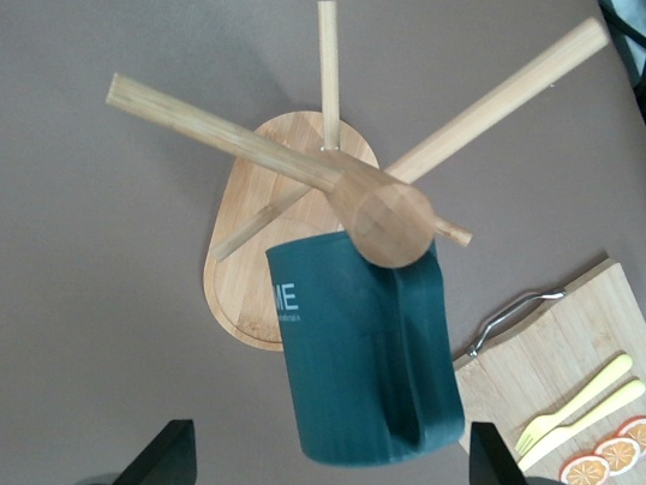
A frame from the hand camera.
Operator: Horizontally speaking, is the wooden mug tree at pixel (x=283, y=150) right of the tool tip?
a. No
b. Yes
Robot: a.
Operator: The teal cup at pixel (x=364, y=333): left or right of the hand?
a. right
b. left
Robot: a.
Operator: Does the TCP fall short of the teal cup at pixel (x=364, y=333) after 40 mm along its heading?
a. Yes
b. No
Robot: b.
